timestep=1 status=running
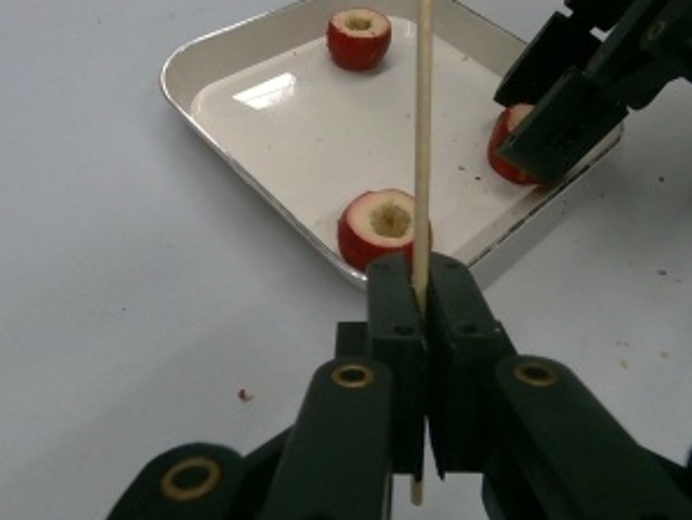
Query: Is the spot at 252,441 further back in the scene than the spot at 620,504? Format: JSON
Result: {"answer": true}
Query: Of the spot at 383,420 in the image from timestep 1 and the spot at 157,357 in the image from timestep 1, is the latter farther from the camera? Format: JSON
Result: {"answer": true}
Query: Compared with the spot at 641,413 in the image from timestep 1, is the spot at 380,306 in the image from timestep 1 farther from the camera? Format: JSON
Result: {"answer": false}
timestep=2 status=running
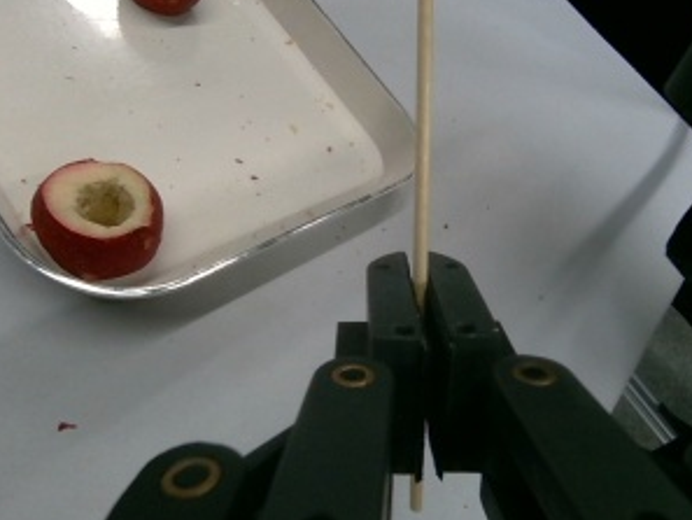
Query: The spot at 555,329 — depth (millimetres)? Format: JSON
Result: {"answer_mm": 215}
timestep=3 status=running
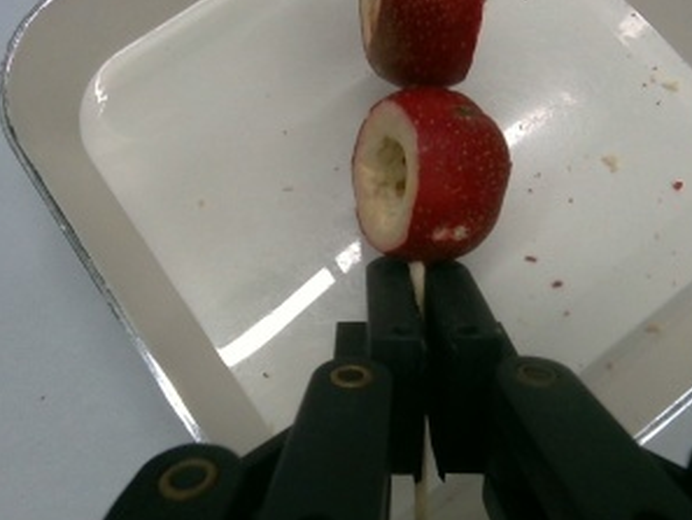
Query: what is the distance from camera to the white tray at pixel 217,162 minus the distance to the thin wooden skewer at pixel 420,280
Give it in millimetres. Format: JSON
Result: {"answer_mm": 32}
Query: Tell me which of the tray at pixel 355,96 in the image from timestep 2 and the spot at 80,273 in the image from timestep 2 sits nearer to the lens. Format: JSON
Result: {"answer": "spot at 80,273 in the image from timestep 2"}
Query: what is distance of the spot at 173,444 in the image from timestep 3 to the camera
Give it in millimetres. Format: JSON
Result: {"answer_mm": 111}
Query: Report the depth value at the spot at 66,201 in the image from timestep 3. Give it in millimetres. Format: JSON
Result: {"answer_mm": 107}
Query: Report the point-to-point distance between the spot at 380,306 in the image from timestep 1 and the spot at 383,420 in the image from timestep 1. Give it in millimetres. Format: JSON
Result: {"answer_mm": 27}
